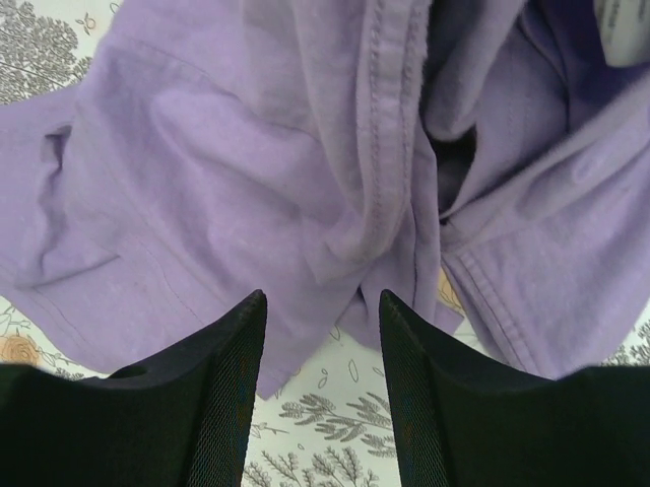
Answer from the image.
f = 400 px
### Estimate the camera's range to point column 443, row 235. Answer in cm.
17.2cm

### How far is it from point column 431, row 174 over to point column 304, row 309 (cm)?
9.5cm

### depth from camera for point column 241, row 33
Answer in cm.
15.1cm

